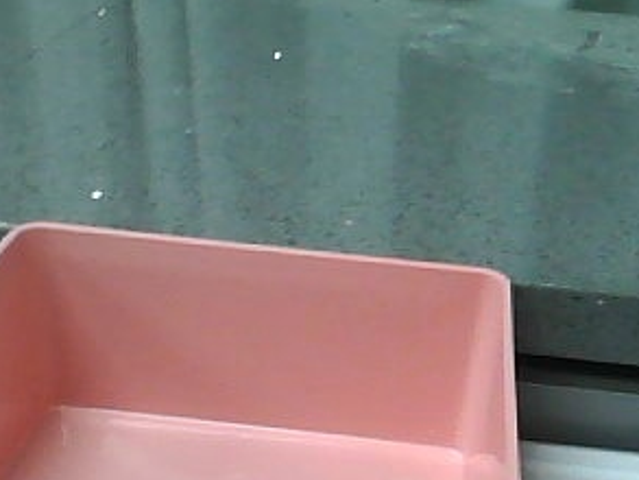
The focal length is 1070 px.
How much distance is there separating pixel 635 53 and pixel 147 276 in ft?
1.902

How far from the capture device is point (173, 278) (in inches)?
20.71

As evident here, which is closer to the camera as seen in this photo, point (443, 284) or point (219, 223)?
point (443, 284)

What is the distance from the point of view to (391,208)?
59.3 cm

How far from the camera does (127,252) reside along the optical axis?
0.524 metres

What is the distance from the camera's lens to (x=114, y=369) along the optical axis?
1.805 ft

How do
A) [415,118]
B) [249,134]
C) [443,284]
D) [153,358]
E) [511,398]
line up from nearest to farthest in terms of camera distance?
[511,398], [443,284], [153,358], [249,134], [415,118]

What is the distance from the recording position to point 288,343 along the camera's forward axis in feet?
1.744

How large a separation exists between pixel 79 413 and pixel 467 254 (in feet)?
0.706

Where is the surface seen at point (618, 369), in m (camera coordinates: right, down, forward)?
(0.153, 0.067, 0.544)

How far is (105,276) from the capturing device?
530 mm

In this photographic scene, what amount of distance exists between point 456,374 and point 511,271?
2.27 inches

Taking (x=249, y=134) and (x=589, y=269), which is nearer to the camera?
(x=589, y=269)

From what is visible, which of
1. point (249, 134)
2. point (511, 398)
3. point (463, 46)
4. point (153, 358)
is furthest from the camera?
point (463, 46)

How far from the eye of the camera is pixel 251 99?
757 millimetres

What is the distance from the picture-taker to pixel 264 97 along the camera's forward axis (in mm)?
764

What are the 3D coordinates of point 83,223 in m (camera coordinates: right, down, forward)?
(-0.118, -0.008, 0.549)

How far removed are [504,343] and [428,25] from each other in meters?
0.582

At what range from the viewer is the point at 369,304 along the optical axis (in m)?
0.518

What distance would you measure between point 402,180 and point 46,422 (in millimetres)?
243

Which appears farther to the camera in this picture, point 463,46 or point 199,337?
point 463,46

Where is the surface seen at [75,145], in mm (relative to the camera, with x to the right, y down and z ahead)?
(-146, -56, 654)

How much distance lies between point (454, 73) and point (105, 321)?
0.417 metres
